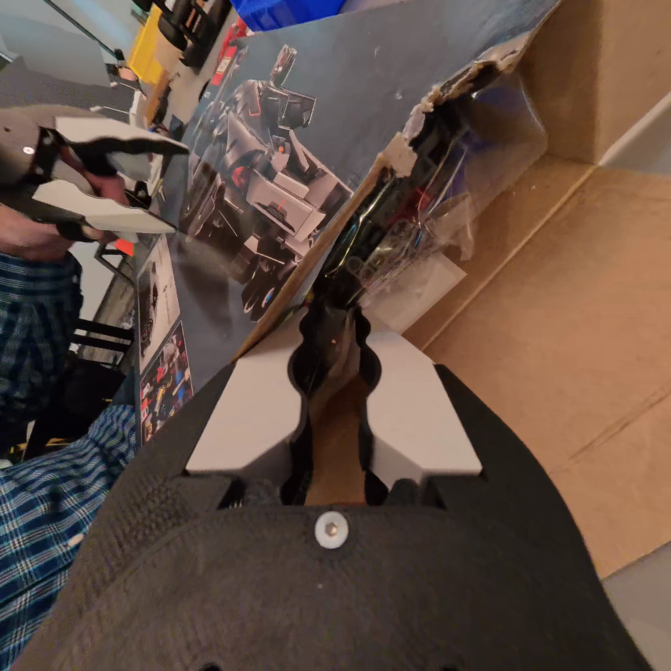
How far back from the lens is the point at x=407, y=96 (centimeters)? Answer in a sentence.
The point at x=407, y=96 is at a depth of 10 centimeters.
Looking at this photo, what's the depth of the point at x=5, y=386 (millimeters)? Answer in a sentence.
Along the camera's viewing axis, the point at x=5, y=386 is 345 millimeters out.
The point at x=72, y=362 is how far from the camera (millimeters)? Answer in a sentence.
The point at x=72, y=362 has a depth from the camera of 1074 millimeters.
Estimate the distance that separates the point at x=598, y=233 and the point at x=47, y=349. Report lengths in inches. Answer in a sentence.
As the crow flies, the point at x=598, y=233 to the point at x=47, y=349 is 21 inches.
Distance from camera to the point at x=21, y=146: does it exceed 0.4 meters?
Nope.
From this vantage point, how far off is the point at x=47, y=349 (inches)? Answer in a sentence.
Along the camera's viewing axis, the point at x=47, y=349 is 14 inches out.
